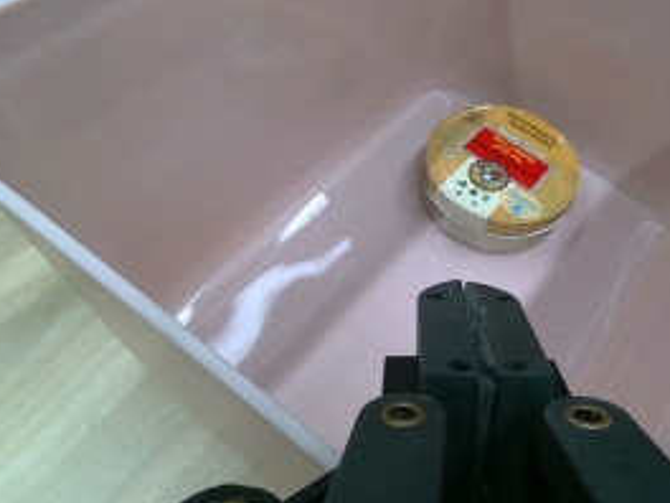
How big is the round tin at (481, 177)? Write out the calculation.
True span: about 6.6 cm
Edges: (425, 177), (577, 177)
Span in the image = 577 - 425 = 152 px
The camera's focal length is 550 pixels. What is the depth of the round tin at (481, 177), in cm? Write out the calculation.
Distance = focal length * true span / span in the image = 550 * 6.6 / 152 = 23.9 cm
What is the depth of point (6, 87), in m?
0.125
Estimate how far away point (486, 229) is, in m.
0.231
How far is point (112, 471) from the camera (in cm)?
19.0
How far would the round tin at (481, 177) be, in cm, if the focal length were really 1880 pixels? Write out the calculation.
Distance = focal length * true span / span in the image = 1880 * 6.6 / 152 = 81.6 cm
